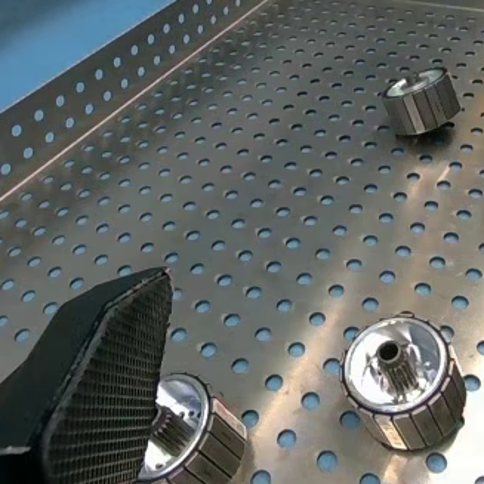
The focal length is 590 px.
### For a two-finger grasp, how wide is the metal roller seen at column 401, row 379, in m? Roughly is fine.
0.03 m

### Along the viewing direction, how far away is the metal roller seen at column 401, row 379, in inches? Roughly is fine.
7 in

